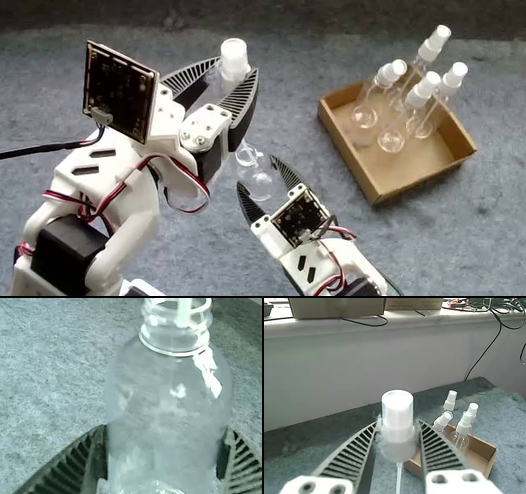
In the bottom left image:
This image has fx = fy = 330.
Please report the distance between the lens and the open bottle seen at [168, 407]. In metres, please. 0.102 m
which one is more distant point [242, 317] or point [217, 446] Point [242, 317]
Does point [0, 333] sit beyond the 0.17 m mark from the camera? Yes
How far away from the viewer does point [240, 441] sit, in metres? 0.116 m
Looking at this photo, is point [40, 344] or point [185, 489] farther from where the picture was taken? Point [40, 344]
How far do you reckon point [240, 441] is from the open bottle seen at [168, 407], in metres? 0.033 m
